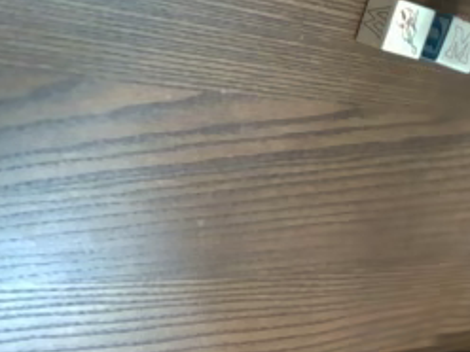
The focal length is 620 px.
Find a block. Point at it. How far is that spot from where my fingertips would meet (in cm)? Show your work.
Where the fingertips would meet: at (253, 330), depth ~ 9.5 cm
Block: at (395, 29), depth ~ 35.3 cm
Forward = object depth - fingertip depth = 35.3 - 9.5 = 25.8 cm
Right of the fingertips ~ 7.8 cm
Down from the fingertips ~ -8.2 cm
Distance = sqrt(forward**2 + right**2 + down**2) = sqrt(25.8**2 + 7.8**2 + (-8.2)**2) = 28.2 cm
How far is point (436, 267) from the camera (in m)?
0.475
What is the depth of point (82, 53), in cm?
31.4
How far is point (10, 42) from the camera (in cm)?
29.8
